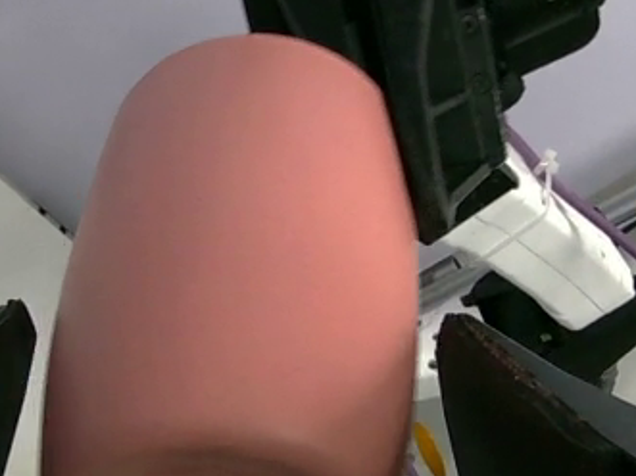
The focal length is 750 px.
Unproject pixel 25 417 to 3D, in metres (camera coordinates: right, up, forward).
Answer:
(-0.230, -0.141, 0.575)

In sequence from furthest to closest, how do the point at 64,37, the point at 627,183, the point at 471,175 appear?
the point at 627,183
the point at 64,37
the point at 471,175

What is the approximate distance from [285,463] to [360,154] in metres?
0.069

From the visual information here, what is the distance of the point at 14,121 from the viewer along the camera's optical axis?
72.4 centimetres

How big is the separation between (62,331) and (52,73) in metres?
0.641

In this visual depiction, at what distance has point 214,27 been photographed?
69.4 cm

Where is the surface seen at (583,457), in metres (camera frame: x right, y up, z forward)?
(0.029, -0.024, 0.084)

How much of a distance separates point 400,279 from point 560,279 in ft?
1.195

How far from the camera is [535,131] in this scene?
0.816 meters

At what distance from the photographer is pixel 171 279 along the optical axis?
0.114 meters

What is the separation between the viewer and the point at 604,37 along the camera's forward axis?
29.95 inches

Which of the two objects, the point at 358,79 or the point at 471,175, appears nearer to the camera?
the point at 358,79

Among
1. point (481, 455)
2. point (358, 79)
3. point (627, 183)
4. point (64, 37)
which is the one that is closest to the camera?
point (481, 455)

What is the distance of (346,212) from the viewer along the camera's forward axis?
0.441 feet

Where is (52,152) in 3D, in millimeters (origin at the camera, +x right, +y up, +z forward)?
(-271, 87, 748)

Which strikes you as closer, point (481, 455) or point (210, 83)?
point (481, 455)

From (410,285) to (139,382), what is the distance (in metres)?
0.060

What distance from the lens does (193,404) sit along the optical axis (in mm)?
99

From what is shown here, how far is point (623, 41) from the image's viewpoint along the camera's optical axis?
0.765 m

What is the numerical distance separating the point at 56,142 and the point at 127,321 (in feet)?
2.245

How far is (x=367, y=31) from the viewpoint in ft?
0.647

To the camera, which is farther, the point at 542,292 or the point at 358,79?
the point at 542,292

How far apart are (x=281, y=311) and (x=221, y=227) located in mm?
19
